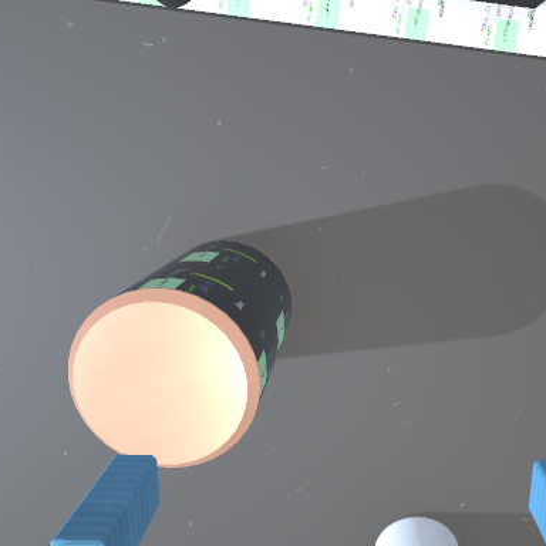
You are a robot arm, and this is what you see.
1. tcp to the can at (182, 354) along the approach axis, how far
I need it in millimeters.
about 74 millimeters
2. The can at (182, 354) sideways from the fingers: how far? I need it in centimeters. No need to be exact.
6 centimeters left
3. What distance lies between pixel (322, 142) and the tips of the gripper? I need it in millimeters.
about 199 millimeters
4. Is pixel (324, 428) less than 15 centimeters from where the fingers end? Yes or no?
no
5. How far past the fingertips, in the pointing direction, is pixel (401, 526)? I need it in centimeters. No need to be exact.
about 17 centimeters
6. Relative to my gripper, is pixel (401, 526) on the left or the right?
right
